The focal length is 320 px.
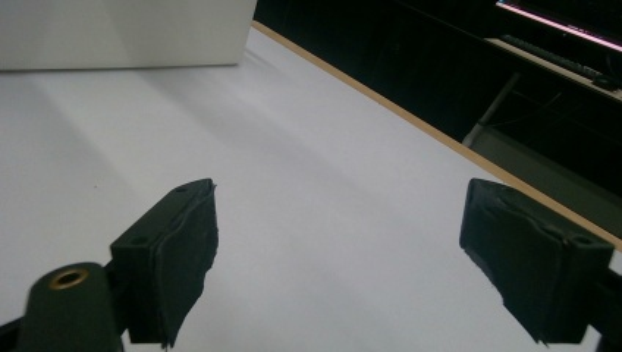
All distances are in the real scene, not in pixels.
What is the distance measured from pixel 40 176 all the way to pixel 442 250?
0.951 ft

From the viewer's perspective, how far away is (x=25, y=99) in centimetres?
24.6

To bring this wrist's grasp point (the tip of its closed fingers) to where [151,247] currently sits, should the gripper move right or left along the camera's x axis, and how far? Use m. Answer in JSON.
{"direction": "left", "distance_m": 0.039}

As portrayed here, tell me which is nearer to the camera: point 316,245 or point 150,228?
point 150,228

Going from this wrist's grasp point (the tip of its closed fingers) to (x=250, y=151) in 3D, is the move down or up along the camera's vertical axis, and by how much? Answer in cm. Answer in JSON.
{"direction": "up", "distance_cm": 2.8}

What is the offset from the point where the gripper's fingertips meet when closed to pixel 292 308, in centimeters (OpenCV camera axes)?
(-1.9, 6.9, 6.8)

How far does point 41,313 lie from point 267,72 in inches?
16.67

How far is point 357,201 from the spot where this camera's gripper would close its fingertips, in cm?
16.7

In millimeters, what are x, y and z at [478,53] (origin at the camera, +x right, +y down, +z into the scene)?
(539, -391, 1012)

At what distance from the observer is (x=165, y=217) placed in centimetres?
7.2

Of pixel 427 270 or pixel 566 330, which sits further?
pixel 427 270

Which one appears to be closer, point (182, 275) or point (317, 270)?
point (182, 275)

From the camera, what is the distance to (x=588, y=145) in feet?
4.987

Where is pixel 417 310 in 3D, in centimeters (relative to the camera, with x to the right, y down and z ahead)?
(6.9, 8.7, 20.6)

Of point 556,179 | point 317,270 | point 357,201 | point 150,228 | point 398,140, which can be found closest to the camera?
point 150,228

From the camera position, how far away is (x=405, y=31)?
1.463m

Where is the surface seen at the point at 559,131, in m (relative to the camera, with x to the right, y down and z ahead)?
(1.231, -0.220, 1.562)

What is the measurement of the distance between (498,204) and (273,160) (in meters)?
0.220

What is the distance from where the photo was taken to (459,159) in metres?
0.414

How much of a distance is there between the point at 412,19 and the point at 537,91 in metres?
0.844

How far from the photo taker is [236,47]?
0.402 m

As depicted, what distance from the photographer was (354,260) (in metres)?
0.223

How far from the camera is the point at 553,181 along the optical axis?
4.867ft

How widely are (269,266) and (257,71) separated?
31.1 cm

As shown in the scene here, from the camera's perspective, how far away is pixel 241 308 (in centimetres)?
17.1

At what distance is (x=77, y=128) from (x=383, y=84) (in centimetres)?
158.8

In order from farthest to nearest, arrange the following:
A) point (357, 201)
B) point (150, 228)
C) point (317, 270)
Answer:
1. point (357, 201)
2. point (317, 270)
3. point (150, 228)
